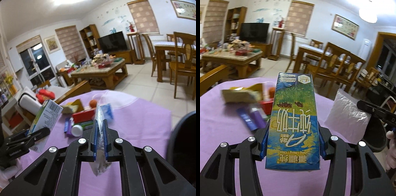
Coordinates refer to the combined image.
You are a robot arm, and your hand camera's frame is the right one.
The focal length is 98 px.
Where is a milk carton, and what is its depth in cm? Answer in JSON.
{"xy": [293, 122], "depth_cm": 8.0}
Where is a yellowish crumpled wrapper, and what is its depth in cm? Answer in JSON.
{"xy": [240, 95], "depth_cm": 25.1}
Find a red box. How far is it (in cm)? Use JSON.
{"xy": [267, 105], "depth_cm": 24.1}
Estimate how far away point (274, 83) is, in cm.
39.3
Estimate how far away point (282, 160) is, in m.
0.060
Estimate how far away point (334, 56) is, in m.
1.317
